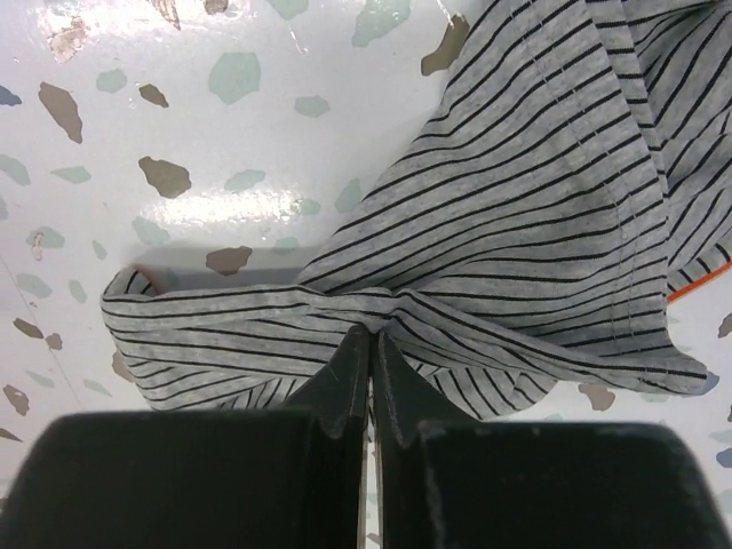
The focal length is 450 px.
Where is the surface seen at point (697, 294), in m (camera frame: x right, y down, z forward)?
(0.123, 0.005, 0.170)

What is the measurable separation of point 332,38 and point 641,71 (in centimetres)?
8.9

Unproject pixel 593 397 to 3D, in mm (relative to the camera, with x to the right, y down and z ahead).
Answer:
(96, 51, 198)

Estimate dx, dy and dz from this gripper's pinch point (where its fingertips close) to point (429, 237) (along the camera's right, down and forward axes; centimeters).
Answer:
(1.9, -3.3, 0.0)

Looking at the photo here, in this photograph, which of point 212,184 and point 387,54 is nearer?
point 387,54

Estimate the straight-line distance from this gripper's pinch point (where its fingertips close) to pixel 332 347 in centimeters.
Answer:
1.8

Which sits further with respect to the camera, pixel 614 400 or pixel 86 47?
pixel 614 400

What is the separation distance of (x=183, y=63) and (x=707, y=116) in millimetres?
158

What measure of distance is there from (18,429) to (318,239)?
208 millimetres

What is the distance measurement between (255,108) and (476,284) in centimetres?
9.5

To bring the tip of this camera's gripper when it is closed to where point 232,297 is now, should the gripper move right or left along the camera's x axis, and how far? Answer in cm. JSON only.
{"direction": "left", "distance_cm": 4.9}

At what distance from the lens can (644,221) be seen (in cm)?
12.6

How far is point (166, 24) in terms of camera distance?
0.14 metres

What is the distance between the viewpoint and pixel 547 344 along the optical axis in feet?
0.45

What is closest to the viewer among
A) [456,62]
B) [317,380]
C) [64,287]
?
[317,380]

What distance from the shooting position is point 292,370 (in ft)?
0.54

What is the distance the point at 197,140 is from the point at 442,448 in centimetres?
15.7

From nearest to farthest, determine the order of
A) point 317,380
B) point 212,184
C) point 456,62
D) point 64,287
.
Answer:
point 317,380 → point 456,62 → point 212,184 → point 64,287

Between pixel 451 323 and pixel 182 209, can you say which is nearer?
pixel 451 323

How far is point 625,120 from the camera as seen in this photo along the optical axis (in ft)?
0.39

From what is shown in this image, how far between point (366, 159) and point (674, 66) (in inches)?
3.64

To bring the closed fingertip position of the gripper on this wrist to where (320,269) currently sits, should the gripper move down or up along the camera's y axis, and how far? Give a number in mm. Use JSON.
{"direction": "up", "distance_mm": 22}

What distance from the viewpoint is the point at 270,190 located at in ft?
0.54

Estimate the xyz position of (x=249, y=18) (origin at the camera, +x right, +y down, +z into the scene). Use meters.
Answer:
(-0.039, -0.082, 0.140)

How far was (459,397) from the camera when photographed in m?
0.17

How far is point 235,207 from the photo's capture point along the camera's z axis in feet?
0.56

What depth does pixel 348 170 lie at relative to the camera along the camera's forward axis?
16.0 centimetres
